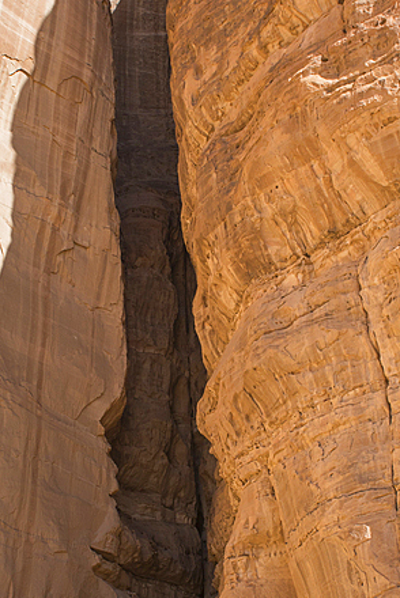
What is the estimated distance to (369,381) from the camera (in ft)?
36.9

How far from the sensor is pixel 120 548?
1652cm

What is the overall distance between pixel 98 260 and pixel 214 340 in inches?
179

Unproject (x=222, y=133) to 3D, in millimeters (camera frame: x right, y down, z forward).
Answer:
(363, -2673, 15291)

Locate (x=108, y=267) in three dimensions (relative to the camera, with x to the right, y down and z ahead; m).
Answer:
(-1.89, -0.64, 18.97)

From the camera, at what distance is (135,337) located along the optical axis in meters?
20.6

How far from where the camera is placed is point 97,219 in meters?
19.3

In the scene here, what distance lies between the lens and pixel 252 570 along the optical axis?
12.6 m

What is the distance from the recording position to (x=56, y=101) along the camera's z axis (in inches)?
768

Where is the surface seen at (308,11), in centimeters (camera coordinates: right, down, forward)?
(157, -416, 1380)

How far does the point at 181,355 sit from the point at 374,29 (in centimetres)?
1037

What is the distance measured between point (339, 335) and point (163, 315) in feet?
32.4

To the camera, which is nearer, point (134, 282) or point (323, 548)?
point (323, 548)

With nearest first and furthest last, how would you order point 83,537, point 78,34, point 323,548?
point 323,548 → point 83,537 → point 78,34

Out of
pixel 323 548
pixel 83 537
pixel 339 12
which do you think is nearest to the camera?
pixel 323 548

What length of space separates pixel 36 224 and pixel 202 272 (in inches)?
164

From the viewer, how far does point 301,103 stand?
13030 millimetres

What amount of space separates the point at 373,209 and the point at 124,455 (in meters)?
8.91

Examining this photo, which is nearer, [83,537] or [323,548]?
[323,548]

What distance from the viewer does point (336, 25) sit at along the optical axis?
1319 centimetres

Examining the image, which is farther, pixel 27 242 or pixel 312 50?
pixel 27 242

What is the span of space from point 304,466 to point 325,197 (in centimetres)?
368

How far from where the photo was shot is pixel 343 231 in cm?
1249
